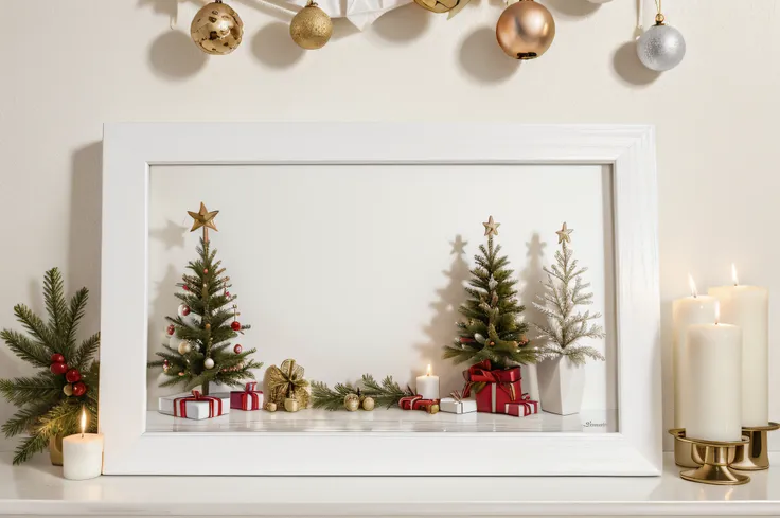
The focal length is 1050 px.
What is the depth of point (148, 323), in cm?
140.4
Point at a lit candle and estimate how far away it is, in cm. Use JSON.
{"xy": [754, 343], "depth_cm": 139.9}
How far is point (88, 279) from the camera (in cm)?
147.3
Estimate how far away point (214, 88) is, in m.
1.475
